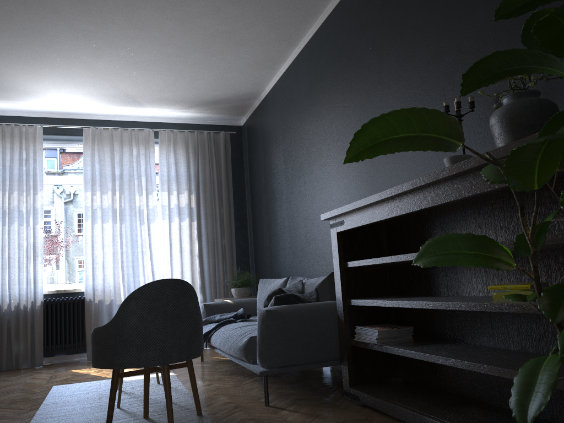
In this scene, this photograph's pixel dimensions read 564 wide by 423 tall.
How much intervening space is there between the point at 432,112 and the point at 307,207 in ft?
11.8

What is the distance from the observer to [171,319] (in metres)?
2.64

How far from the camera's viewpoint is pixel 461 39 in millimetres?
2583

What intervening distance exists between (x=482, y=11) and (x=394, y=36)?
81cm

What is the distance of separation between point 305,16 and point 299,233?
2.00m

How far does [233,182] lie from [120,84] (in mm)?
1980

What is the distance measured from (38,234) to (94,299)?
98 centimetres

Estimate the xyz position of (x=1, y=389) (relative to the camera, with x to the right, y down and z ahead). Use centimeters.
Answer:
(-242, 147, 422)

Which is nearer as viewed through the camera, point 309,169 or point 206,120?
point 309,169

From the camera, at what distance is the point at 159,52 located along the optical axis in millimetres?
4665

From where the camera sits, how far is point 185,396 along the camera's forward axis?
3.42 m

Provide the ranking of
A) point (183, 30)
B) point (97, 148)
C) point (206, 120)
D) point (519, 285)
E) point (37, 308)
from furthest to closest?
1. point (206, 120)
2. point (97, 148)
3. point (37, 308)
4. point (183, 30)
5. point (519, 285)

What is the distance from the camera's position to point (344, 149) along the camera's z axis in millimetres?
3890

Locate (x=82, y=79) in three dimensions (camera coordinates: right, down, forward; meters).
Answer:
(-2.10, -1.47, 5.13)

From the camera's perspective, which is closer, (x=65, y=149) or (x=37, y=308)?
(x=37, y=308)

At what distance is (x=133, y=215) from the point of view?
5.94 metres

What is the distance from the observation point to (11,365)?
210 inches

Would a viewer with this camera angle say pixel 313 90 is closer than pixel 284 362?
No

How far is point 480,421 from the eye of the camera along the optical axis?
2127mm

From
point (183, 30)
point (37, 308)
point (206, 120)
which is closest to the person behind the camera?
point (183, 30)

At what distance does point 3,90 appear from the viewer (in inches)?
207

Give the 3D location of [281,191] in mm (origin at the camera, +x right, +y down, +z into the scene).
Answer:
(-9, -305, 5339)

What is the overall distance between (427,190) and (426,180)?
0.08 m
